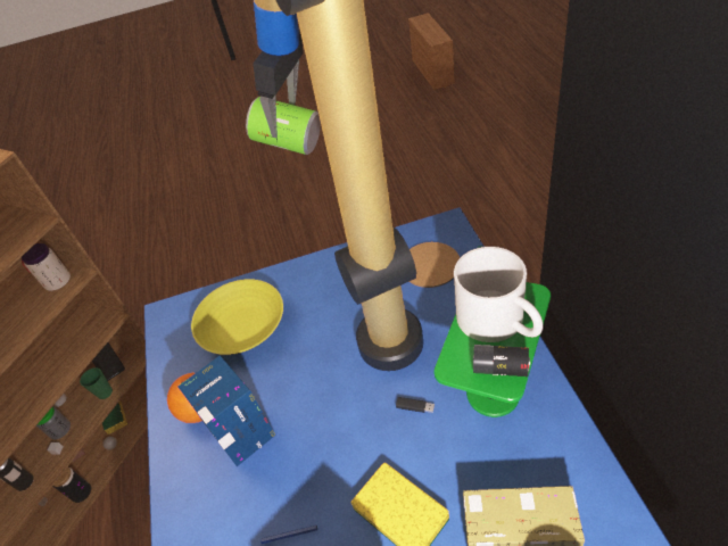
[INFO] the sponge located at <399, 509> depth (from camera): 29 in
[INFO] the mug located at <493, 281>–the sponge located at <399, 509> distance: 12 in
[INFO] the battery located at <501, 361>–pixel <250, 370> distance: 17 in
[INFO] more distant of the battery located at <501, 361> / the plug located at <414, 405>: the plug
